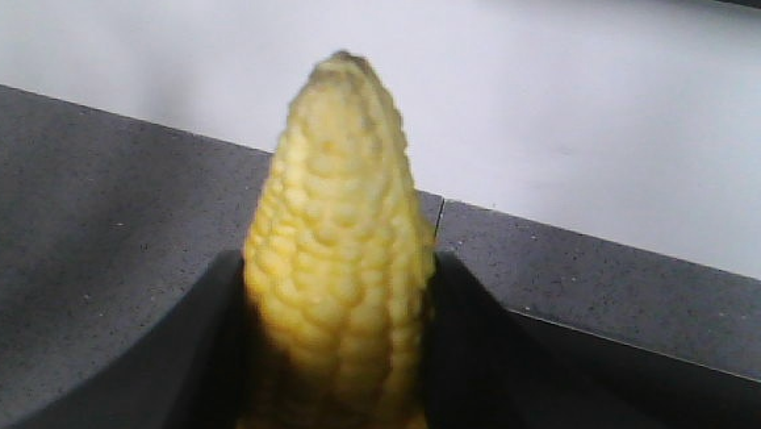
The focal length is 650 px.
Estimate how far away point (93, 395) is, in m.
0.072
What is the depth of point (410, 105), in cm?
57.9
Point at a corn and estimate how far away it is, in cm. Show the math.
Location: (338, 246)
Opposite edges: (245, 263), (433, 263)
Apparent size = 433 − 245 = 188 px
Real size ≈ 3.0 cm
Depth = focal length × real size ÷ apparent size = 650 × 3.0 ÷ 188 = 10.4 cm
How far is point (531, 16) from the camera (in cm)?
48.0
